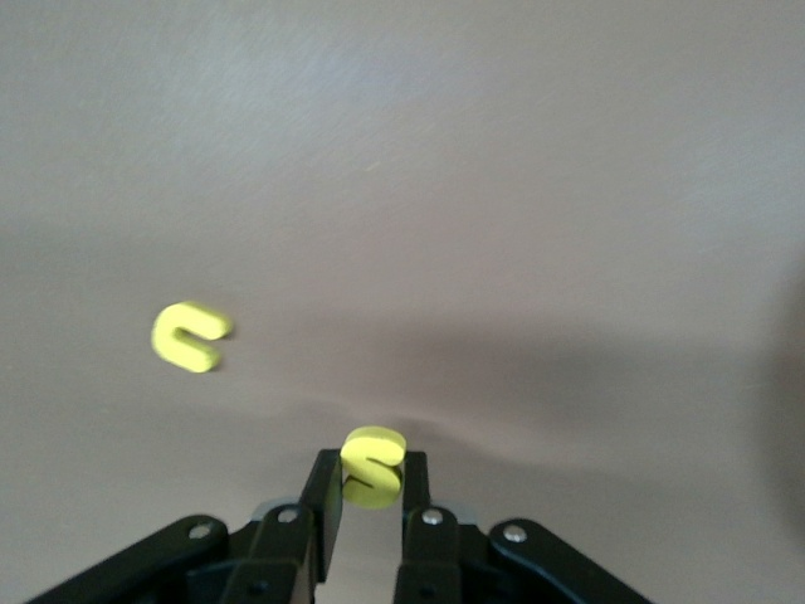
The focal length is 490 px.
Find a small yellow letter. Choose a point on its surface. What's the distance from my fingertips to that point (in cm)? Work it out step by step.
Where the fingertips would meet: at (373, 481), depth ~ 16.4 cm
Small yellow letter: at (372, 452), depth ~ 14.9 cm
Forward = object depth - fingertip depth = 14.9 - 16.4 = -1.5 cm
Right of the fingertips ~ 0.1 cm
Down from the fingertips ~ -1.4 cm
Total distance = sqrt(forward**2 + right**2 + down**2) = sqrt((-1.5)**2 + 0.1**2 + (-1.4)**2) = 2.1 cm
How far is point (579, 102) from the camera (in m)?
0.170
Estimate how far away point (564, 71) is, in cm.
16.9
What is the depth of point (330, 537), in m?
0.138
